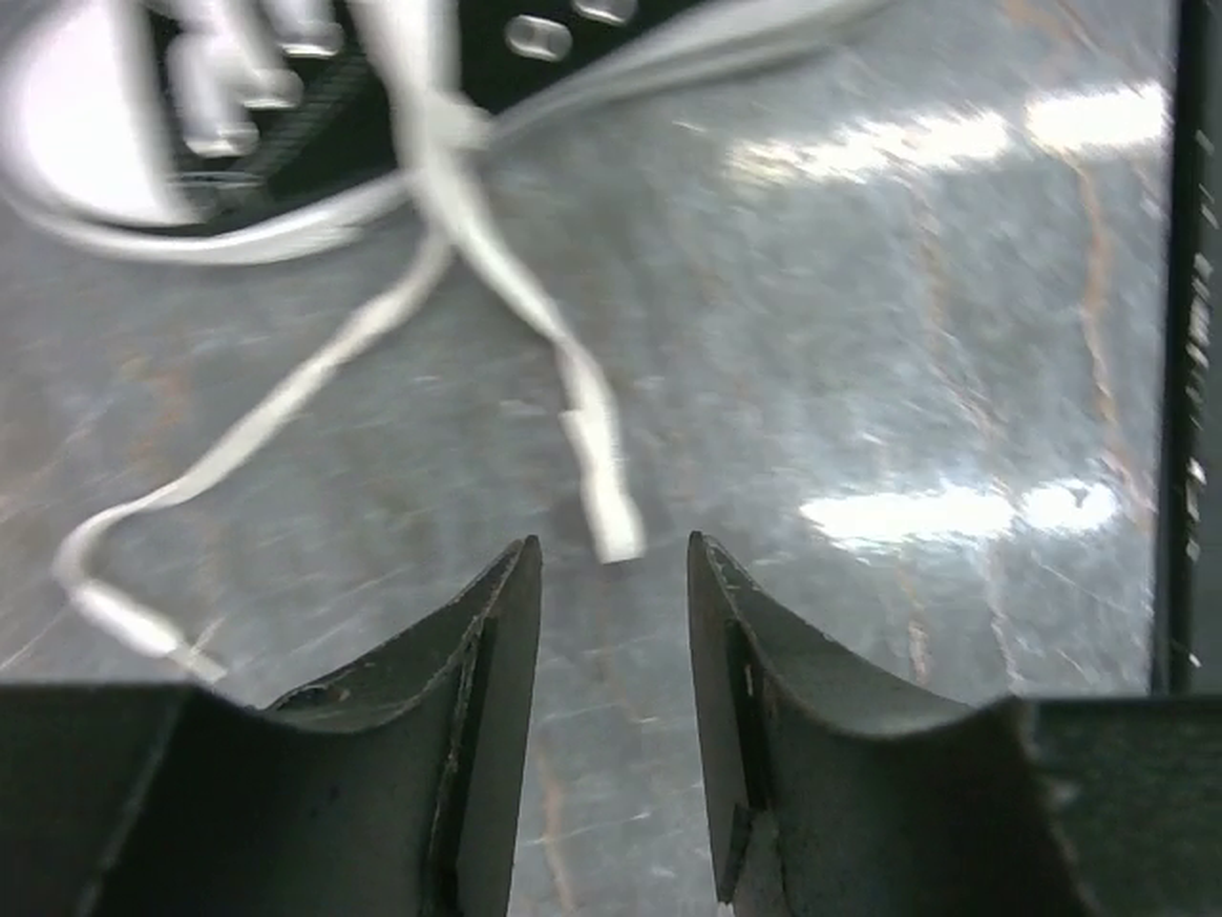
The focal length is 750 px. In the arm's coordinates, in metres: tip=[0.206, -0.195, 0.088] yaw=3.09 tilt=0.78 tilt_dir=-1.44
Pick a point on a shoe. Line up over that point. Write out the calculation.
Shoe: at (239, 132)
Going straight down, the gripper lands at: (663, 493)
Offset right in the image: about -0.098 m
Offset up in the image: about 0.095 m
Image right, in the arm's axes = (cos(yaw), sin(yaw)) = (cos(3.09), sin(3.09)) = (-0.999, 0.052)
Image up, in the arm's axes = (-sin(yaw), cos(yaw)) = (-0.052, -0.999)
Move = offset right * image right + offset up * image up = -0.098 * (-0.999, 0.052) + 0.095 * (-0.052, -0.999) = (0.093, -0.100) m
New position = tip + move = (0.206, -0.195) + (0.093, -0.100) = (0.299, -0.295) m
Length of the move = sqrt(0.093^2 + (-0.100)^2) = 0.137 m
Lined up already (within 0.02 m)? 0.137 >= 0.02, so no
